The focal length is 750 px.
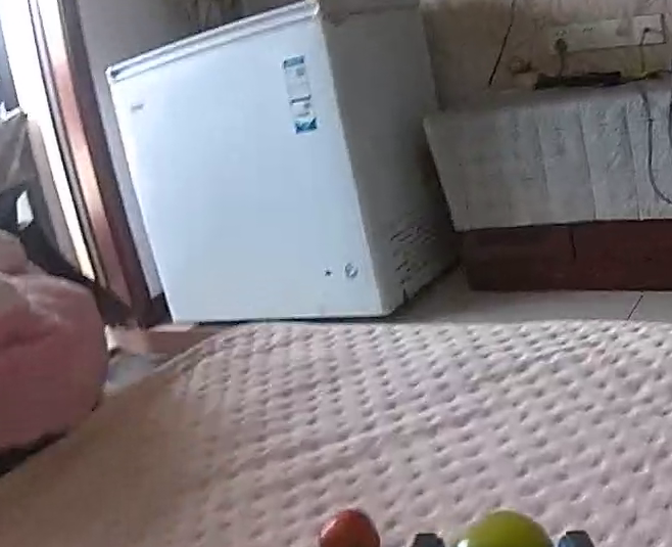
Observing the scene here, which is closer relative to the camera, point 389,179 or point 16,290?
point 16,290

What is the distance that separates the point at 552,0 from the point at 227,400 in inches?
74.62

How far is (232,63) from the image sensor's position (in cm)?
201.2

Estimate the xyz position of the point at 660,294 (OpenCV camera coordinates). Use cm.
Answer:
(80.4, 4.3, 176.9)

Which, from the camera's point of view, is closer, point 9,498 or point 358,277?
point 9,498

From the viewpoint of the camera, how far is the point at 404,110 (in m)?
2.149

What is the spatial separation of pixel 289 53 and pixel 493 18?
0.717 metres

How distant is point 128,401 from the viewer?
2.184 ft

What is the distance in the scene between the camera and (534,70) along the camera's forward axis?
2.211 meters

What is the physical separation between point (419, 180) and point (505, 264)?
363 mm

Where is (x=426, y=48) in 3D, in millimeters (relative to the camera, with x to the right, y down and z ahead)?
(256, -695, 2260)

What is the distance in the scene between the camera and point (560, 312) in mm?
1829

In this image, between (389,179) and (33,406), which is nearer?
(33,406)

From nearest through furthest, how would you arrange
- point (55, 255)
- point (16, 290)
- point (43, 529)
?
point (43, 529) < point (16, 290) < point (55, 255)

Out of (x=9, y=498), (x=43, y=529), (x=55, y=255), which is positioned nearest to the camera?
(x=43, y=529)

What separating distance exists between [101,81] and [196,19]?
1.416 ft

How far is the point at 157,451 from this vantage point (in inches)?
21.98

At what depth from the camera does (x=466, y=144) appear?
197.8cm

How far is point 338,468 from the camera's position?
0.473m

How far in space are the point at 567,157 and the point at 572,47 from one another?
506 mm

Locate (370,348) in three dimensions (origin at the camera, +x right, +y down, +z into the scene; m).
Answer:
(0.029, 0.064, 0.649)

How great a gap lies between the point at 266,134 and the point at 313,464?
164.0 centimetres

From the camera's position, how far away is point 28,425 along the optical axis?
57.1cm
